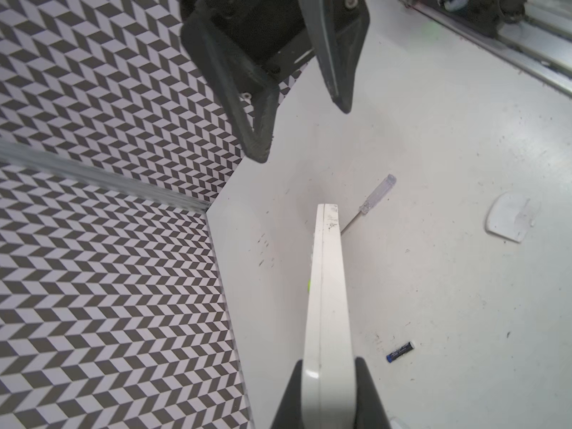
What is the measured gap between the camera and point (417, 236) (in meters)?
0.328

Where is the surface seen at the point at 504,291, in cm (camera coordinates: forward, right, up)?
(24.1, 25.6, -8.3)

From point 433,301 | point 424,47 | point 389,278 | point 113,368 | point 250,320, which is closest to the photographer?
point 433,301

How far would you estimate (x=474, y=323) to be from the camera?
0.834 feet

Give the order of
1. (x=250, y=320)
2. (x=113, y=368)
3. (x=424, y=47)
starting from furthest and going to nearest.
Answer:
(x=250, y=320) → (x=113, y=368) → (x=424, y=47)

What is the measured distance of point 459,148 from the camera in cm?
31.5

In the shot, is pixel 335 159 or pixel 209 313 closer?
pixel 335 159

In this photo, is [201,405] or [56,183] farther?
[56,183]

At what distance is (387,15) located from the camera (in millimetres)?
463

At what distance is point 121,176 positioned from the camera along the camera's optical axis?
2.393 ft

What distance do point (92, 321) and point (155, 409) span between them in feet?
0.608

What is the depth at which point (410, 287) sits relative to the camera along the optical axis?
1.047 ft

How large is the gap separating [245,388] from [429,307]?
1.475 ft

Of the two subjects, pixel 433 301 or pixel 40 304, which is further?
pixel 40 304

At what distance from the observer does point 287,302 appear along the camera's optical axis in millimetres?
489

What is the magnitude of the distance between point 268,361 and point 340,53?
1.658 ft

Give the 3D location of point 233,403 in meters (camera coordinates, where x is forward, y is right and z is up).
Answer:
(0.510, -0.111, -0.381)

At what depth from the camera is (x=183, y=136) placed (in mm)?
733

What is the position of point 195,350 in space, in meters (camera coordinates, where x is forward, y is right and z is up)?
(0.544, -0.195, -0.282)

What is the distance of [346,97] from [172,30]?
0.593 metres

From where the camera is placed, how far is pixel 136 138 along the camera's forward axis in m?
0.700

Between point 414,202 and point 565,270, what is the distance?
0.180m
